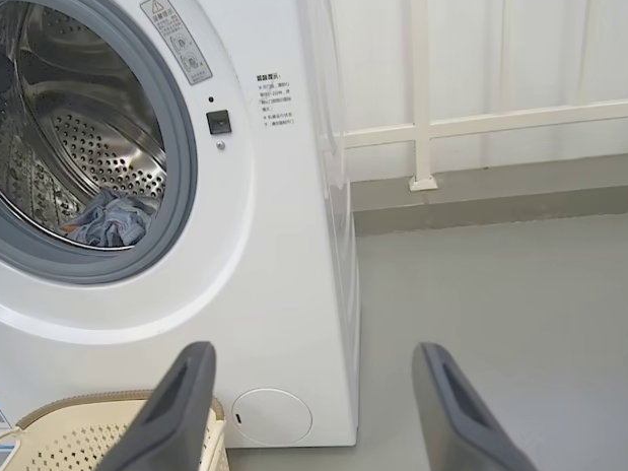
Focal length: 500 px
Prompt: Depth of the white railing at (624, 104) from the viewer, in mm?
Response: 1177 mm

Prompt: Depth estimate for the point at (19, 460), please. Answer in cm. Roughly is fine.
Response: 57 cm

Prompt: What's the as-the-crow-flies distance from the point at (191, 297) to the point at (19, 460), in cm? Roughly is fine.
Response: 29 cm

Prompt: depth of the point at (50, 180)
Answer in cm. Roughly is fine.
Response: 80 cm

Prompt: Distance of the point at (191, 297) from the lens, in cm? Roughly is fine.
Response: 57 cm

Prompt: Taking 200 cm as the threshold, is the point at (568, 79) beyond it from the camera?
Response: no

